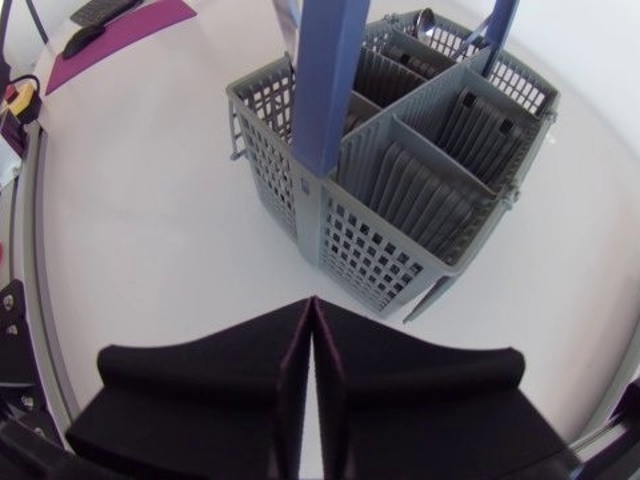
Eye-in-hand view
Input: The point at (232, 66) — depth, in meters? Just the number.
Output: 0.348
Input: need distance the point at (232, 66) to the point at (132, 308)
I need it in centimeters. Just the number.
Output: 32.4
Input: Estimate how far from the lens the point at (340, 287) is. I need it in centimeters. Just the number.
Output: 22.6
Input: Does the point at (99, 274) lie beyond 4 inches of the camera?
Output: Yes.
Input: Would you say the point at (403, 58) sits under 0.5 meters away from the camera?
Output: Yes.
